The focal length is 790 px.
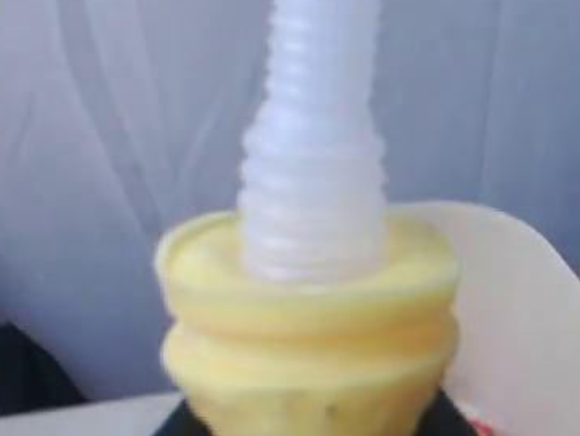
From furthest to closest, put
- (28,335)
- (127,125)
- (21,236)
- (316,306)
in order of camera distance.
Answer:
(28,335) > (21,236) > (127,125) > (316,306)

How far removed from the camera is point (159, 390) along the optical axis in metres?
0.799

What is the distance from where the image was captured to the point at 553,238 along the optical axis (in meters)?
0.703

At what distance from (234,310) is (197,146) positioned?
547 millimetres

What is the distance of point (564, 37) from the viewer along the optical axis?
596 millimetres

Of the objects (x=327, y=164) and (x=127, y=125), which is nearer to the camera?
(x=327, y=164)

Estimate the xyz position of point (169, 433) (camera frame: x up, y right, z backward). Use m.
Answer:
(-0.024, -0.013, -0.090)

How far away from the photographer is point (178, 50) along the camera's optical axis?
57.7cm

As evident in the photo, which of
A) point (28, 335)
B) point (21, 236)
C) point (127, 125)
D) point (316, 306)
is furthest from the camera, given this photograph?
point (28, 335)

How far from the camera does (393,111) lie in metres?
0.618

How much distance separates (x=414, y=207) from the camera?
0.477 metres

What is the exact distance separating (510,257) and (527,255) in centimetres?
1.2

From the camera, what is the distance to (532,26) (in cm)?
58.8

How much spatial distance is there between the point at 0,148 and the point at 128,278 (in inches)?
6.25

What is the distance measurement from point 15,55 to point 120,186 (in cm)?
13.1

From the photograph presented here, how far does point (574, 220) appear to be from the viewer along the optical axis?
695 millimetres

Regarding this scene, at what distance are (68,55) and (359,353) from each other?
53.2 centimetres

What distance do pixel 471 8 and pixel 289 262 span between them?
53.0cm

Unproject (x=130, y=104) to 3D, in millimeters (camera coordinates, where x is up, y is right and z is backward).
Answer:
(86, -121, -601)

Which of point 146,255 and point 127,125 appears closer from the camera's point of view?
point 127,125

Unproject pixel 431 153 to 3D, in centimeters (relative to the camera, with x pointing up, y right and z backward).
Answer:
(5.3, 11.6, -64.3)

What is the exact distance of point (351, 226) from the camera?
91mm

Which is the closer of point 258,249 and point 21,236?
point 258,249
